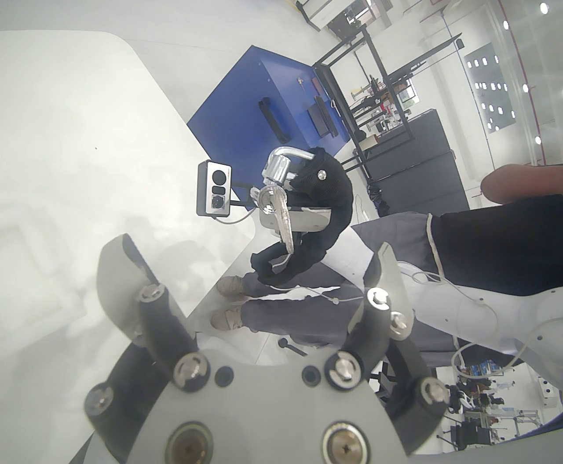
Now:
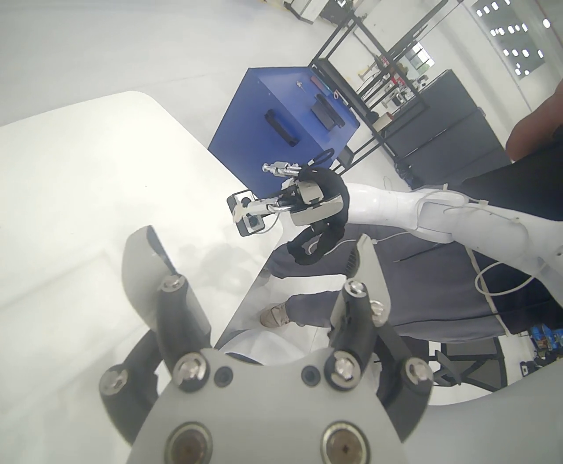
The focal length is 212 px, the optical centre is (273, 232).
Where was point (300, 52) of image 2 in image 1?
[301, 55]
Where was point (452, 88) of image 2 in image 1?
[433, 127]
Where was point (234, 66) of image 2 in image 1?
[233, 48]
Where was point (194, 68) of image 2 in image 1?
[189, 37]
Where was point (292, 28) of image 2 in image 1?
[298, 29]
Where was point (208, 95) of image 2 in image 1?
[199, 69]
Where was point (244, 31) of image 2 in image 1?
[251, 17]
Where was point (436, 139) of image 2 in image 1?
[407, 171]
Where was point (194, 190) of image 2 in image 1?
[159, 165]
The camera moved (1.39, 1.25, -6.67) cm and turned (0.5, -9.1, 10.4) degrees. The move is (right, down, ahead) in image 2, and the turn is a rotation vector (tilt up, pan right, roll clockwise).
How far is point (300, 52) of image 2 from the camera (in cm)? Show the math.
In image 1: (301, 55)
Lens distortion: too large to triangulate
Depth ≈ 373.8 cm
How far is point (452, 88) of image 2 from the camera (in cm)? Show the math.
In image 1: (433, 127)
Lens distortion: too large to triangulate
Depth ≈ 311.9 cm
